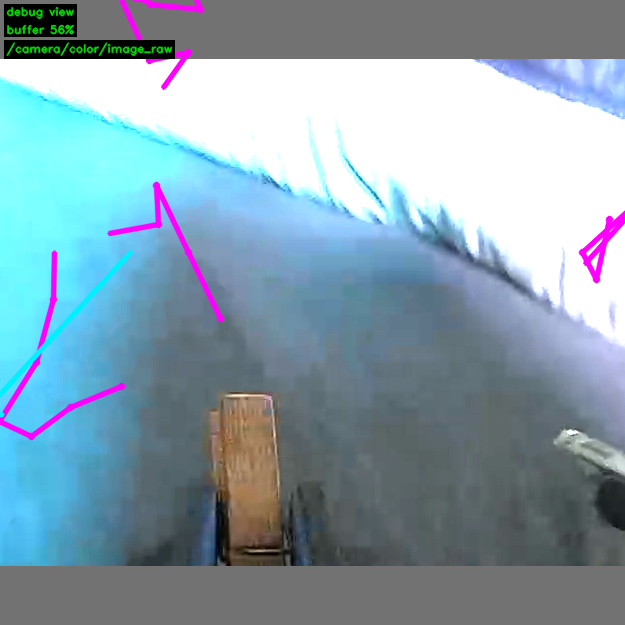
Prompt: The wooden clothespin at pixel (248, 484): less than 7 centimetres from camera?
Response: No

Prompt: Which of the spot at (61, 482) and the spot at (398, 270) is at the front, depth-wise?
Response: The spot at (61, 482)

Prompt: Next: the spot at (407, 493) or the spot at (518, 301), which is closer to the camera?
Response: The spot at (407, 493)

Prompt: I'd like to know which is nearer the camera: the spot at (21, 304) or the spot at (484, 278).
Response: The spot at (21, 304)

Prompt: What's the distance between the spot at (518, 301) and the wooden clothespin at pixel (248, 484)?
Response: About 32.1 centimetres

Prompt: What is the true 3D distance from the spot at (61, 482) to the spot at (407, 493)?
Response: About 16.1 centimetres

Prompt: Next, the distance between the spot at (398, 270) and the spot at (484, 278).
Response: About 6.3 centimetres

